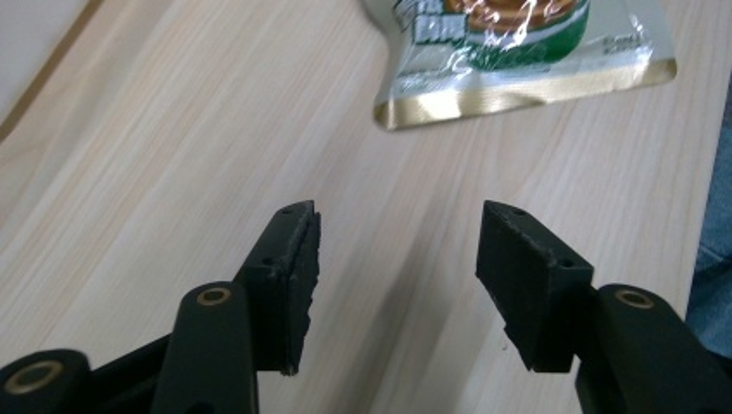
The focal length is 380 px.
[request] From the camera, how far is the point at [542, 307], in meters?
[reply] about 0.070 meters
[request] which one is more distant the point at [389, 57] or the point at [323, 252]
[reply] the point at [389, 57]
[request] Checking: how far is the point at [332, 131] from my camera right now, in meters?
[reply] about 0.144 meters
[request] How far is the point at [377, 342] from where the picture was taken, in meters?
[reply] about 0.121 meters
